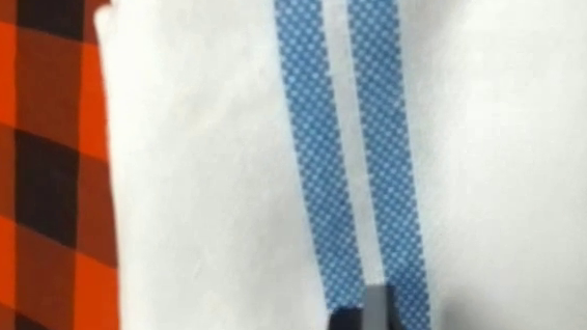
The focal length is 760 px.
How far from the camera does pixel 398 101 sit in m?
0.153

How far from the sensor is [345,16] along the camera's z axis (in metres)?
0.152

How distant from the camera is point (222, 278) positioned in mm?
184

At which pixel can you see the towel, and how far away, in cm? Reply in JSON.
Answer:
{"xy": [550, 109], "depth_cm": 13.9}

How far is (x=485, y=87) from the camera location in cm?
14.5

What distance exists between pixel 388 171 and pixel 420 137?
0.034 ft

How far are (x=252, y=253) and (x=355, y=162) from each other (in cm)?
3.6

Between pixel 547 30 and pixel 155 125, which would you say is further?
pixel 155 125

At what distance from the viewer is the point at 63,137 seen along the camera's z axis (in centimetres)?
31.1

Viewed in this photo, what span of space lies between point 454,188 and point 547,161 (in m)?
0.020

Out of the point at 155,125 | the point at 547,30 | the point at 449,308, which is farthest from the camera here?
the point at 155,125

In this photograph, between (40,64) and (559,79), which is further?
(40,64)

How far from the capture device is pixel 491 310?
15.1cm

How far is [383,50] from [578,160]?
4.3 cm

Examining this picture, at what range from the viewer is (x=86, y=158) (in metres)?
0.303

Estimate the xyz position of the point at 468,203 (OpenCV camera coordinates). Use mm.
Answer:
(35, 8, 151)

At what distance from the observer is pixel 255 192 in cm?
17.5

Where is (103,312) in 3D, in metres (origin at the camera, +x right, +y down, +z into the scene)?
(-0.075, 0.059, 0.310)
